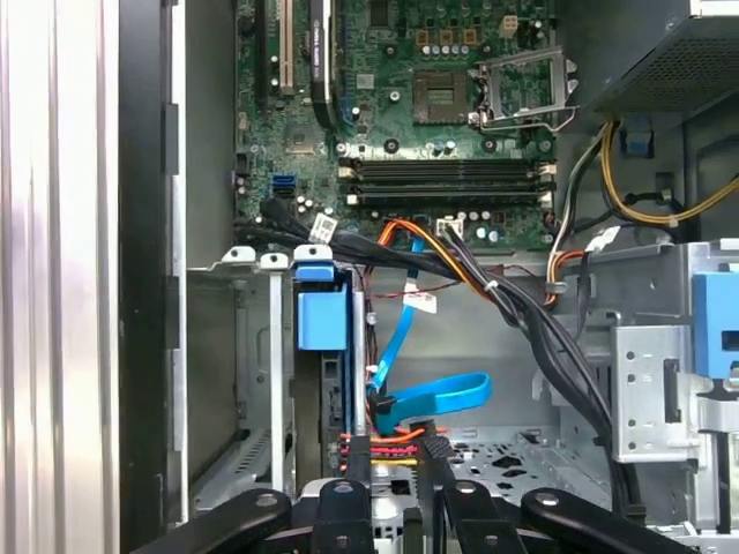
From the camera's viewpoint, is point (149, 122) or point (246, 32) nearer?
point (149, 122)

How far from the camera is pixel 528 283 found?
1.158ft

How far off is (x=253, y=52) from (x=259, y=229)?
5.92 inches

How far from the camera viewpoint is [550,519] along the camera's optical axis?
10.4cm

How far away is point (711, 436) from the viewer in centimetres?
20.3

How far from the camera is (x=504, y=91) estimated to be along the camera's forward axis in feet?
1.15

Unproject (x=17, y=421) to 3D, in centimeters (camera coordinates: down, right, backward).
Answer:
(11.4, -28.4, -36.9)

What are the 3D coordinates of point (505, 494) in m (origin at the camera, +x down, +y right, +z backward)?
(0.124, 0.081, -0.265)

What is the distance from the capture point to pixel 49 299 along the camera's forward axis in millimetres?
371

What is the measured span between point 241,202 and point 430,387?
205mm

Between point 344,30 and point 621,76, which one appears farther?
point 344,30

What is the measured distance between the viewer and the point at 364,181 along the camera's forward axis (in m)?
0.34

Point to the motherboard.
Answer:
[439,104]

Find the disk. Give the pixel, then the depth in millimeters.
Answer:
(326, 382), 213 millimeters

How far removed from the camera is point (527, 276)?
0.35 meters

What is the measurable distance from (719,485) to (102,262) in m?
0.42

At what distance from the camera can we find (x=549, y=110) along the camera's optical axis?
0.33 metres

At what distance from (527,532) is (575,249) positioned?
0.29m

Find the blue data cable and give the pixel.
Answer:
[434,398]
